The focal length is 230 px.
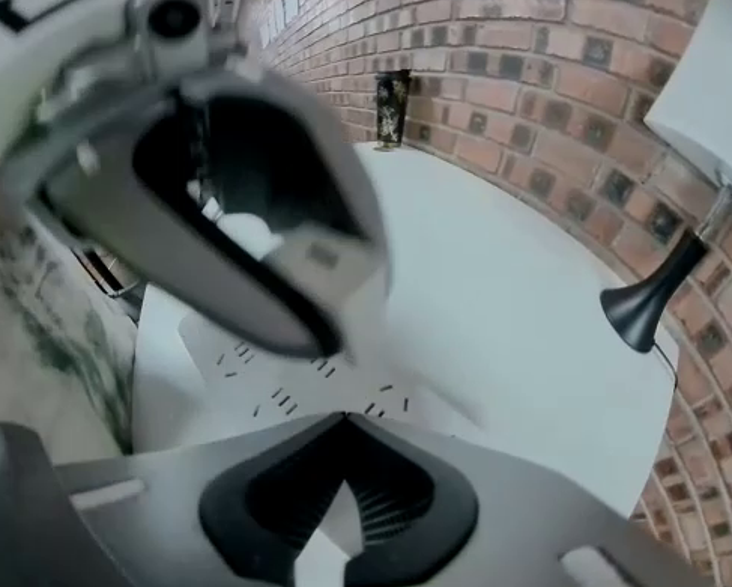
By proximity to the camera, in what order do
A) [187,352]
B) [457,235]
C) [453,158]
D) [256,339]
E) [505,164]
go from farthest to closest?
[453,158] > [505,164] > [457,235] > [187,352] > [256,339]

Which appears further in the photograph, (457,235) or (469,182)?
(469,182)

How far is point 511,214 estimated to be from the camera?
325mm

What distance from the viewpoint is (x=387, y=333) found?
0.173 metres

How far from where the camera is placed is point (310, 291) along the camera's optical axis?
0.069 m

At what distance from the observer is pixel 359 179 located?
0.088 m

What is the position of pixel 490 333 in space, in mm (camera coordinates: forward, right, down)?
(177, 105, 32)

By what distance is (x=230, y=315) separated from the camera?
60 mm

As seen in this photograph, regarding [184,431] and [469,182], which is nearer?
[184,431]

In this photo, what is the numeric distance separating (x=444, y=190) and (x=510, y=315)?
25.8 cm

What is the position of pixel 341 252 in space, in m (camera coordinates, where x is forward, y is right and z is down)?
(0.081, -0.009, -0.015)

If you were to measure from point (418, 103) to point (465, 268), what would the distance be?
1.635 feet

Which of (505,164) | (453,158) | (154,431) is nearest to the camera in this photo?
(154,431)

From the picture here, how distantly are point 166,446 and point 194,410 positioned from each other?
33mm

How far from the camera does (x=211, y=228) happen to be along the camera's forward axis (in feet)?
0.195

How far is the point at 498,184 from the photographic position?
39.7 centimetres

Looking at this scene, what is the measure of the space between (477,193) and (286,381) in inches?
16.24

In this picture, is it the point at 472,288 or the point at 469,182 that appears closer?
the point at 472,288

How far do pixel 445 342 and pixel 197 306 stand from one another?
163 millimetres

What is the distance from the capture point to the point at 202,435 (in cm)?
10.8

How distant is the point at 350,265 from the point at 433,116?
572 mm

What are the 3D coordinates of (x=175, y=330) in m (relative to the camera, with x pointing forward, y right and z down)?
(0.159, -0.167, 0.031)

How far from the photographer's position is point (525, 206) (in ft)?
1.155
